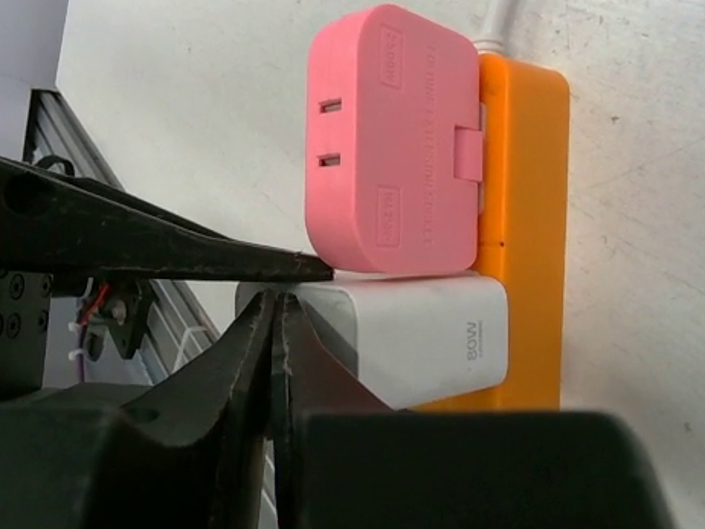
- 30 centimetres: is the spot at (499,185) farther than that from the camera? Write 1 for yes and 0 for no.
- 0
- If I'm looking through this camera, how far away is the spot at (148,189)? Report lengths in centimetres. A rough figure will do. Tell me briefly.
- In this image, the depth of the spot at (148,189) is roughly 44 centimetres.
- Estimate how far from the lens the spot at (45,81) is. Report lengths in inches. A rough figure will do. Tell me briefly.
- The camera sees the spot at (45,81) at a depth of 27 inches.
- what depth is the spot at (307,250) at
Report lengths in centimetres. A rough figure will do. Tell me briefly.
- The spot at (307,250) appears at a camera distance of 29 centimetres.
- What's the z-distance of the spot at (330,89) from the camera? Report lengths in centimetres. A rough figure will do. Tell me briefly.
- From the viewpoint of this photo, the spot at (330,89) is 14 centimetres away.
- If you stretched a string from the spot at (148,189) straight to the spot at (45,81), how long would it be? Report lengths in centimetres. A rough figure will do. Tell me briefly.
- The spot at (45,81) lies at a distance from the spot at (148,189) of about 37 centimetres.
